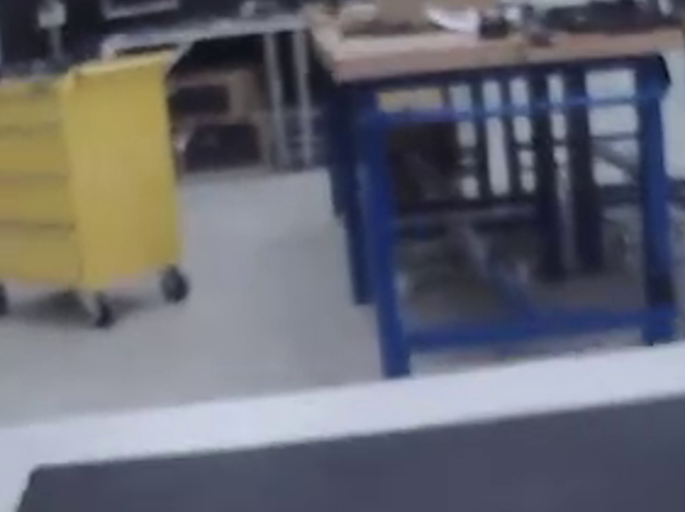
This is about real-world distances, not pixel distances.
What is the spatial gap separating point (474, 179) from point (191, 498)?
14.658 feet

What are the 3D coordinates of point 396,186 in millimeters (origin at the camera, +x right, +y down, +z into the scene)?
(207, -269, 5232)

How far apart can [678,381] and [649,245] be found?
262.8 cm

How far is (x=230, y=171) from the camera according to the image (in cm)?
783.3

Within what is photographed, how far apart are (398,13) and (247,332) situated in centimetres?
126.5

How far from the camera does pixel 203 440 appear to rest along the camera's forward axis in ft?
3.432

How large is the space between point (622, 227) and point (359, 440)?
3.948 meters

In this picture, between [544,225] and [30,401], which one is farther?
[544,225]

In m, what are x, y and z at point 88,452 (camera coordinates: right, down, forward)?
(-0.201, 0.154, 1.042)

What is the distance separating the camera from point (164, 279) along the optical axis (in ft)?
16.676

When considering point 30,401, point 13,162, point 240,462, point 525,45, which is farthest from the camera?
point 13,162

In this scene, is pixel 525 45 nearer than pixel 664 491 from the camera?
No

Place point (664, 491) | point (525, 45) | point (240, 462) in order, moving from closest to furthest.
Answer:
1. point (664, 491)
2. point (240, 462)
3. point (525, 45)

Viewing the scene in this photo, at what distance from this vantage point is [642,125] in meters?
3.302

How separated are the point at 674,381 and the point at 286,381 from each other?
2851mm

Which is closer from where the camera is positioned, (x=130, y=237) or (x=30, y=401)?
(x=30, y=401)

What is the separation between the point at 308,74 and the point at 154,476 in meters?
6.701

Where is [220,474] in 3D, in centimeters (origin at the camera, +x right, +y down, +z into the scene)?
(-8.9, 15.8, 96.6)

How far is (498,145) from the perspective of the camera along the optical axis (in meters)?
5.514

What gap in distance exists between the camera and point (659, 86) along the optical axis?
125.51 inches

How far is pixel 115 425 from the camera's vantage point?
1.104 meters

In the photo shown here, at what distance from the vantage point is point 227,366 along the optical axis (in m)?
4.056

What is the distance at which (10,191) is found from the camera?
15.721ft
